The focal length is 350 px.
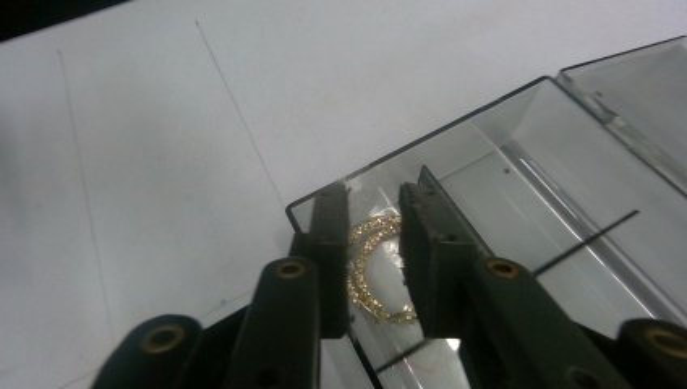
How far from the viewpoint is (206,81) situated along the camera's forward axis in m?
0.216

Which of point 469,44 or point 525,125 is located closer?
point 525,125

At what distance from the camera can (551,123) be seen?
18.1 cm

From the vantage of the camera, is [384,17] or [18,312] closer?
[18,312]

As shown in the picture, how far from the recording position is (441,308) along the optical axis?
0.074m

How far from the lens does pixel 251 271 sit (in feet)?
0.530

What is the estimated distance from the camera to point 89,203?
0.604ft

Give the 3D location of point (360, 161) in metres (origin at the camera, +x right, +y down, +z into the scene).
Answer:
(0.009, -0.017, 0.183)

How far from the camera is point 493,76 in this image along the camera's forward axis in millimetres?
203

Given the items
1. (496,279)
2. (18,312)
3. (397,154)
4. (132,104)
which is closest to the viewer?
(496,279)

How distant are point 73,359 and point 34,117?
0.152 m

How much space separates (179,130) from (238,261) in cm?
9.0

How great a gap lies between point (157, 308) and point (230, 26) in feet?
0.601

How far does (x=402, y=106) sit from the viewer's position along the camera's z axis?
0.198 meters

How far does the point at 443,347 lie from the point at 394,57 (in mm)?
163

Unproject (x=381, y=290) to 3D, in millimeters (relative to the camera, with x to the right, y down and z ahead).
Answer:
(17, 42, 152)

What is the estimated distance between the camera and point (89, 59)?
23.3 cm

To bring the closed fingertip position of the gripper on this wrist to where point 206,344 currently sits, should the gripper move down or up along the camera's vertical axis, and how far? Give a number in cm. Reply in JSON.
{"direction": "down", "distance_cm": 1.8}

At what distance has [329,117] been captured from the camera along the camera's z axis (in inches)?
7.77

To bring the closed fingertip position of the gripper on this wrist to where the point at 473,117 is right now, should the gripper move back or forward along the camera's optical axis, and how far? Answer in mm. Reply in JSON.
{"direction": "forward", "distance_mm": 26}

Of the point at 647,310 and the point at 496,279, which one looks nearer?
the point at 496,279

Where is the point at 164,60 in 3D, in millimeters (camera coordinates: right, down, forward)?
(-116, -87, 227)

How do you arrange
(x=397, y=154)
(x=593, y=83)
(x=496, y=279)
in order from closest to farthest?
1. (x=496, y=279)
2. (x=397, y=154)
3. (x=593, y=83)

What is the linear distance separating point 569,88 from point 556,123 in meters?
0.042

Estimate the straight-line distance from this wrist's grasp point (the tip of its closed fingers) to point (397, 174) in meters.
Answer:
0.041

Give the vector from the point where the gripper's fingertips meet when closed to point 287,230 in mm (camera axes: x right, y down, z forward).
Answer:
(-35, 11, 57)

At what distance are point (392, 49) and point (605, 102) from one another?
12.0 centimetres
